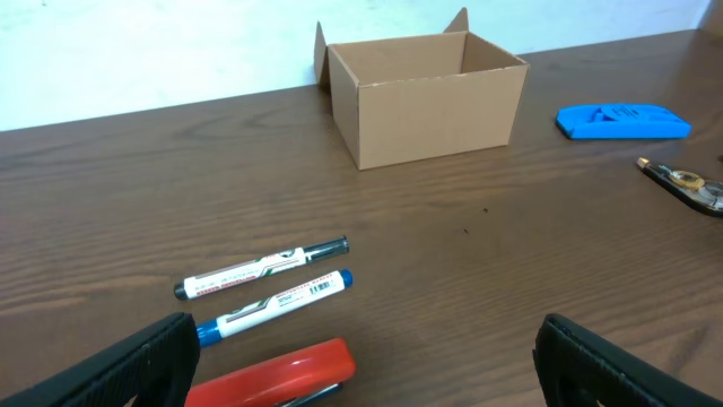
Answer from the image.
The z-distance from the camera to the stapler located at [277, 377] is 0.205 m.
The extra depth of point [217, 280] over point [156, 343] is 0.205 m.
Seen from the camera, point [53, 325] lies at a depth of 0.267 m.
The estimated distance from the stapler located at [277, 377] to point [156, 343] is 0.144 m.
A string stretched from point [583, 267] to point [408, 187] would measure 0.176 m.
